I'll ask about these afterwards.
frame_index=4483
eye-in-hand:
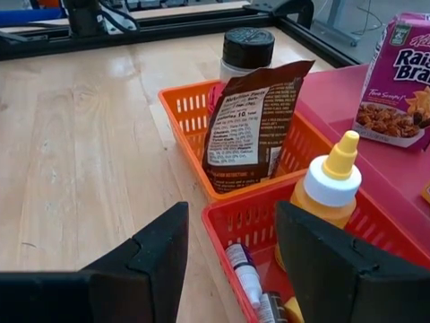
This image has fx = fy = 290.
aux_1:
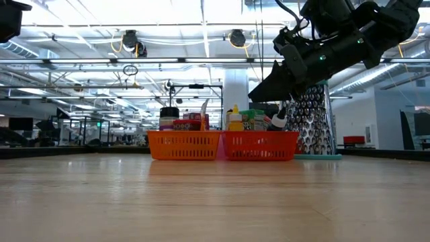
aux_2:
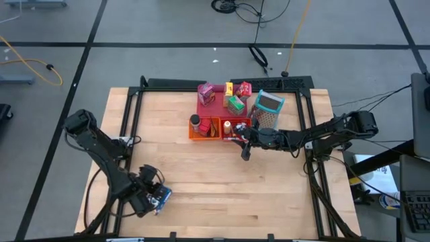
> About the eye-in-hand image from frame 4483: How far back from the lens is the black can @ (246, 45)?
24.0cm
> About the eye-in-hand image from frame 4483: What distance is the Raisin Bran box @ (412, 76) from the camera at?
27.2cm
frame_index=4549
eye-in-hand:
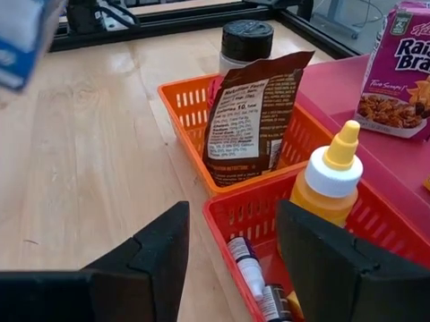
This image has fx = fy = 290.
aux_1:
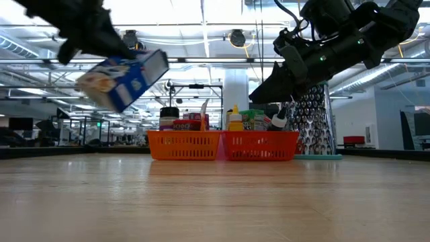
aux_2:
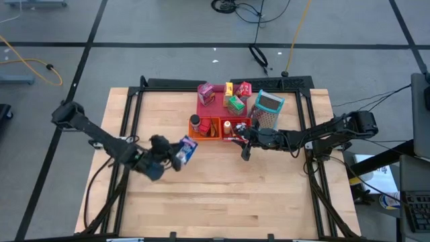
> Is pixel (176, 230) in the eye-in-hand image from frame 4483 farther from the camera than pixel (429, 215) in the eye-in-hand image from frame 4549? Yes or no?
no
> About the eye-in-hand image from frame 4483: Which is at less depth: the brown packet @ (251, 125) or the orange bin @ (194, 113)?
the brown packet
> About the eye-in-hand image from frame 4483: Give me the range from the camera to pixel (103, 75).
43.2cm
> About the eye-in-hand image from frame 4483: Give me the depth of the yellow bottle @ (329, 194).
15.1cm
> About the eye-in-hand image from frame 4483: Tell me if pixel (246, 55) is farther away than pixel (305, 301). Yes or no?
yes
